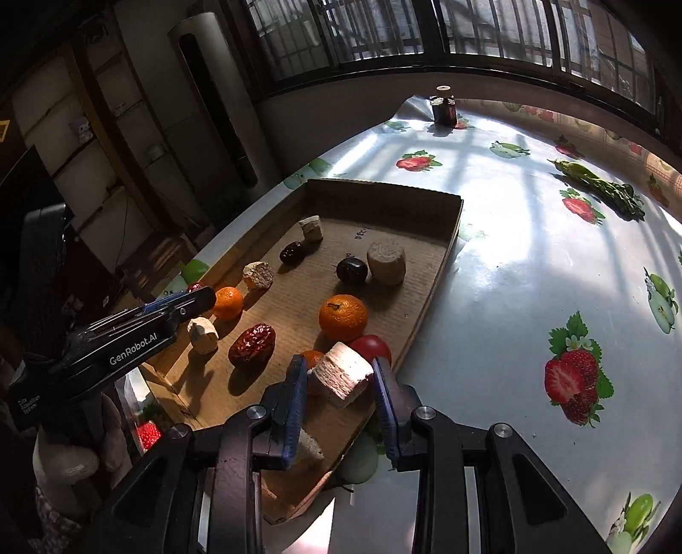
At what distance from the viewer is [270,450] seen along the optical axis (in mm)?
67

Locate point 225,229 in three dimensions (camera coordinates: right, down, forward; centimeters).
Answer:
(-14.7, -8.6, 31.8)

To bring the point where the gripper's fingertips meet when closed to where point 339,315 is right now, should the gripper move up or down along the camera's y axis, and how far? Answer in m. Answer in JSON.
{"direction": "up", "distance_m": 0.022}

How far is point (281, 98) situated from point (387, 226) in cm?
174.0

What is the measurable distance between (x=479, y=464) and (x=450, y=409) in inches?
3.57

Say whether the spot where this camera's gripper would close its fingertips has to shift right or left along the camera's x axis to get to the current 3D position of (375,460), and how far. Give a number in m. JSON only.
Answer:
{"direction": "right", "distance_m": 0.023}

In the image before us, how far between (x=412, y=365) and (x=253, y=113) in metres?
1.962

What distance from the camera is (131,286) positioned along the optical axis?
0.973m

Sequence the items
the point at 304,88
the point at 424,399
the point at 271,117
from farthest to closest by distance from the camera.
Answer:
the point at 271,117 → the point at 304,88 → the point at 424,399

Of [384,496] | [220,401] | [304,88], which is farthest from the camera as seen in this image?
[304,88]

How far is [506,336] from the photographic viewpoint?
0.544 feet

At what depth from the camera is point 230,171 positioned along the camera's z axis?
1.767m

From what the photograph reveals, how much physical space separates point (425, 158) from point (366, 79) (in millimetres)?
1126

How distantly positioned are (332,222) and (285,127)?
174.8 centimetres

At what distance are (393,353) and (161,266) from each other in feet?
3.752

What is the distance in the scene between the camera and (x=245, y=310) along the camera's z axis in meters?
0.246

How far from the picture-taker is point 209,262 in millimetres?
300

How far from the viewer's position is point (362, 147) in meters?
0.431

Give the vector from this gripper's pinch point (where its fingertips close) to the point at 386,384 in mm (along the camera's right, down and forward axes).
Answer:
(18, -1, -33)

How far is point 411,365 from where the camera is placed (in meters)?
0.175

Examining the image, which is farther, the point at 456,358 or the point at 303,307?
the point at 303,307

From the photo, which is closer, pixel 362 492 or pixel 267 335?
pixel 362 492

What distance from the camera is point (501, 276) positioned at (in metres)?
0.199

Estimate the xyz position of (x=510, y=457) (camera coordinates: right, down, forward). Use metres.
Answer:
(0.051, 0.048, 0.053)

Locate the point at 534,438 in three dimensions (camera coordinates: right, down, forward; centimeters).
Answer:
(12.9, 9.4, 11.4)

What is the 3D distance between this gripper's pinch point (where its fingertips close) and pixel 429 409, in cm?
5.8

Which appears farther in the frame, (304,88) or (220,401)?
(304,88)
